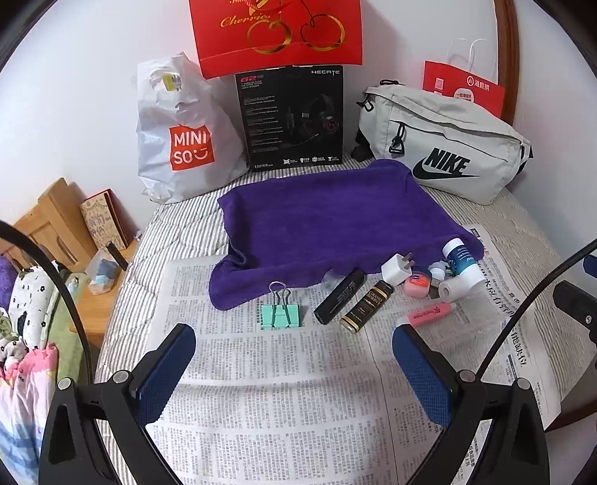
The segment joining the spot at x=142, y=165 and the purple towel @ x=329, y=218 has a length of 15.6 inches.
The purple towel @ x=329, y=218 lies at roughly 14.7 inches from the camera.
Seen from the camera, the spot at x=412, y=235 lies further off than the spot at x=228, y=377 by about 4.9 inches.
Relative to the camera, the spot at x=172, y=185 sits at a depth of 16.7 inches.
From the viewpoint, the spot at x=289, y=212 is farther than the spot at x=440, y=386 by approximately 13.1 inches.
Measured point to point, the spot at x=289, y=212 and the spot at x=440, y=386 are 13.9 inches apart.
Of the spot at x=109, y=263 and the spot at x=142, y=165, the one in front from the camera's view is the spot at x=142, y=165.
